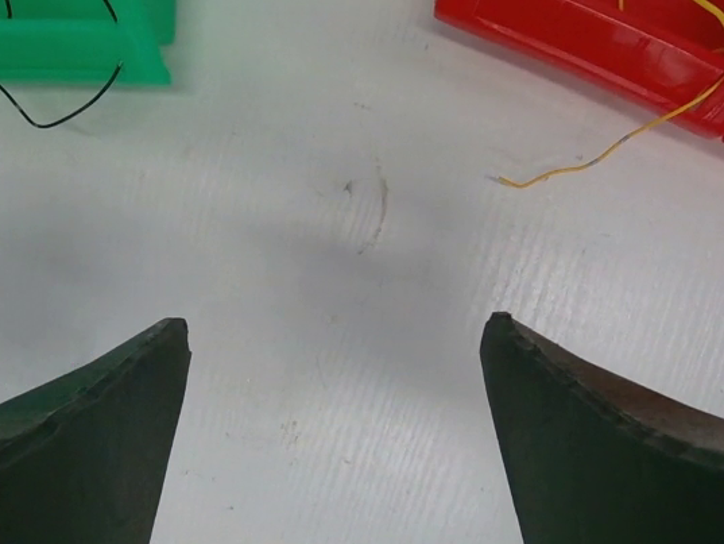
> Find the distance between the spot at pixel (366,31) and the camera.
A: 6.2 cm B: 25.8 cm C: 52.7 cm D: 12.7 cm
B
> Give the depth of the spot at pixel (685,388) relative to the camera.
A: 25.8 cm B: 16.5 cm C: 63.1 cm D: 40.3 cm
A
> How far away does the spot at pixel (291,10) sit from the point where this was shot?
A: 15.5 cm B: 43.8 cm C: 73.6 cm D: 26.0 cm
D
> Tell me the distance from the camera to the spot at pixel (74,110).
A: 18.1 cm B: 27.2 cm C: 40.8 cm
B
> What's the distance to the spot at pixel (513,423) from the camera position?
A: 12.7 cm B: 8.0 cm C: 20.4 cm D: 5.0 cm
A
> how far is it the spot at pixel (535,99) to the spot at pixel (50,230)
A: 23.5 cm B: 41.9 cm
A
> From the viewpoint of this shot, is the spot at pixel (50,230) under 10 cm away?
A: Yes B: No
B
